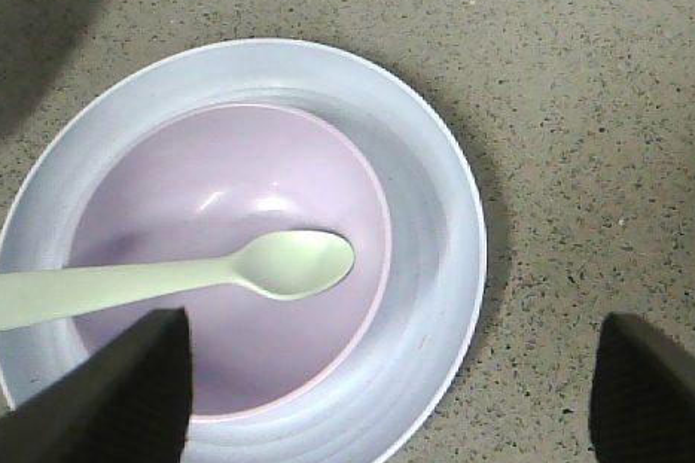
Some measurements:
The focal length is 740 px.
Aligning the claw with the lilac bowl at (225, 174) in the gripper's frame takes 8 cm to the left and 6 cm down.
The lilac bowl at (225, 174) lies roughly 25 cm from the fingertips.
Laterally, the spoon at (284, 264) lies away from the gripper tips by 5 cm to the left.
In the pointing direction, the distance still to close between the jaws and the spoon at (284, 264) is 20 cm.
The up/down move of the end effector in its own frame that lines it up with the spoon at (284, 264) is 9 cm down.
